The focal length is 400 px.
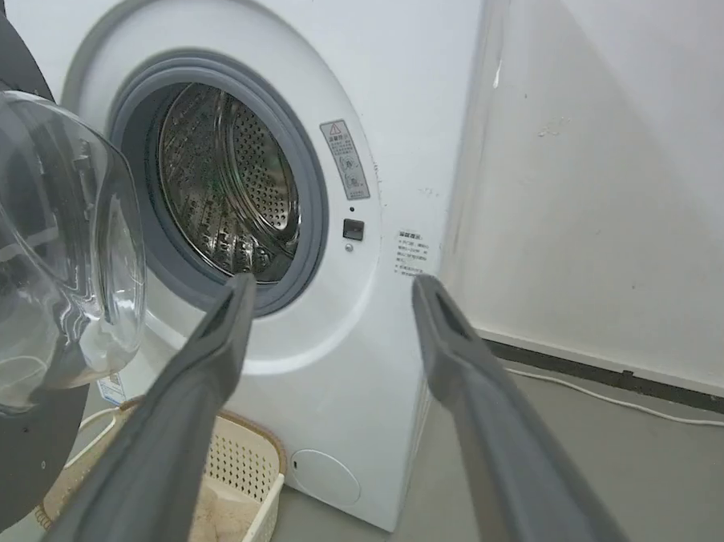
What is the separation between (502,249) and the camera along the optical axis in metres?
0.895

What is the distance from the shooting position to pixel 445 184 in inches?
14.19

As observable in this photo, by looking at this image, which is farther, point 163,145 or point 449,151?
point 163,145

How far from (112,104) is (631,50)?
815 millimetres

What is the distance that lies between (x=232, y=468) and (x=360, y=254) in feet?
1.395

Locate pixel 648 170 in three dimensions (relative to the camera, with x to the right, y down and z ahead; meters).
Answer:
(0.516, -0.182, 0.755)

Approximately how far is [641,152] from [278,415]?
0.773m

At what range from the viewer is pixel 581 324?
0.895 m

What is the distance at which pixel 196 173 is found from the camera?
668 millimetres

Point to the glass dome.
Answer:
(29, 234)

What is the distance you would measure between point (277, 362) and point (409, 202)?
290 millimetres

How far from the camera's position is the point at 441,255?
0.387m

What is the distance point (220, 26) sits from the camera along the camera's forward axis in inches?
15.82

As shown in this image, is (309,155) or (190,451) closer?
(190,451)

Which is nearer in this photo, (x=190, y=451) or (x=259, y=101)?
(x=190, y=451)

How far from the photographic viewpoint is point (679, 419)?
83.8cm

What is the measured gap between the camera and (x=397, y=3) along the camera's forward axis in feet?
1.071

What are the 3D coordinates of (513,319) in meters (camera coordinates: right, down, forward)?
(0.353, 0.112, 0.946)
